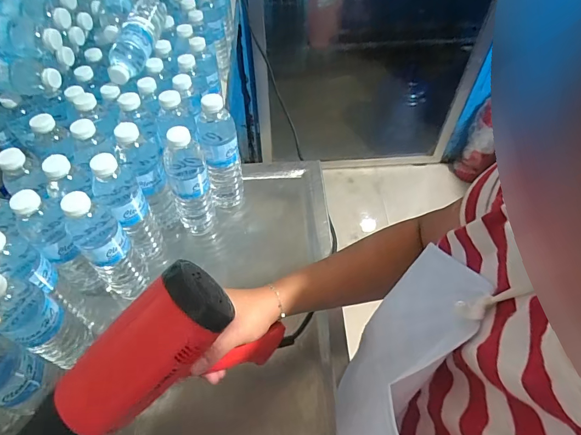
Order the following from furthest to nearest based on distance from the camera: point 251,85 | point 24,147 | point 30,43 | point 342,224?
point 342,224, point 251,85, point 24,147, point 30,43

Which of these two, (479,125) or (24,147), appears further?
(479,125)

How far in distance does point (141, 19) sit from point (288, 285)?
0.553 metres

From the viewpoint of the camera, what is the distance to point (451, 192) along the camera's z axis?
6.678 ft

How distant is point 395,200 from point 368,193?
0.154 meters

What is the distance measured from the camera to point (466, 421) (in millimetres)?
207

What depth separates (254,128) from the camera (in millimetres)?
1858

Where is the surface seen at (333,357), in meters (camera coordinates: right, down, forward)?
(0.072, 0.237, 0.639)

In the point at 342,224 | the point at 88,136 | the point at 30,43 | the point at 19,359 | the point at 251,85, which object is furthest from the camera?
the point at 342,224

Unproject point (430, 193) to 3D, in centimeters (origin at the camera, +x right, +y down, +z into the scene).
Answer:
(72.6, -12.8, 202.7)

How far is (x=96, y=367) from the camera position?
272 millimetres

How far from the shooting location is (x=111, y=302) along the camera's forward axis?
0.558m

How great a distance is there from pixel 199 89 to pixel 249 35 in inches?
34.85

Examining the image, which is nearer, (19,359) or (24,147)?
(19,359)

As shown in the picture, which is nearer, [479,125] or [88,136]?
[88,136]

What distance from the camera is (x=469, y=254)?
28.0 cm

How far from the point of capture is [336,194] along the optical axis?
190.0cm

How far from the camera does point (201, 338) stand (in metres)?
0.291

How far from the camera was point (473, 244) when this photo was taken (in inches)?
10.87

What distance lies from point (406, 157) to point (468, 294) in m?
1.858

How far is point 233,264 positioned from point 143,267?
0.146 m

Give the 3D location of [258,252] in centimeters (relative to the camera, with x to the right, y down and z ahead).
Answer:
(-5.6, 5.9, 62.9)

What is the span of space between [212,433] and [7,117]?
660mm
